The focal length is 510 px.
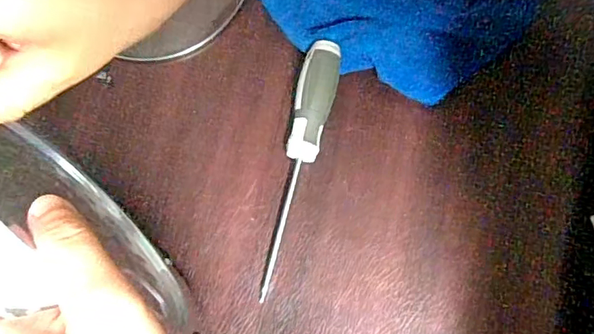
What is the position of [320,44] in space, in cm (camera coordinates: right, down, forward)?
(1.7, -8.9, 37.1)

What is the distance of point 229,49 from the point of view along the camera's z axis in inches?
15.77

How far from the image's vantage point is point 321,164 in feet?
1.220

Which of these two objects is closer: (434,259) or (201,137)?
(434,259)

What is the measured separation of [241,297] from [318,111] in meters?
0.140

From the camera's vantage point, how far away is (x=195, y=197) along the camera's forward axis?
0.374 meters

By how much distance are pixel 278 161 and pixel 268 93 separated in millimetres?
55

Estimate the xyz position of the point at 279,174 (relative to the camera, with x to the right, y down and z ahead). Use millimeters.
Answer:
(-13, 5, 373)

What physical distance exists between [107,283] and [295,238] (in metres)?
0.199

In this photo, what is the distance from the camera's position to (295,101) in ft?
1.201

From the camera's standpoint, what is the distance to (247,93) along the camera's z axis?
39.4cm

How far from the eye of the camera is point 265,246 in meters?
0.362

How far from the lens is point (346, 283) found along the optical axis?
350mm

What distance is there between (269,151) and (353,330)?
13.8cm

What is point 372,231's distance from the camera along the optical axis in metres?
0.357

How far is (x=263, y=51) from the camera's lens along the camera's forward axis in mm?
395

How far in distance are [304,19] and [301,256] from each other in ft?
0.577

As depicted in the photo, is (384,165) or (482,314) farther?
(384,165)

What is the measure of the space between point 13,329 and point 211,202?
0.215 m

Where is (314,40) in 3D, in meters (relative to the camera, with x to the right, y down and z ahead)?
(0.013, -0.095, 0.387)
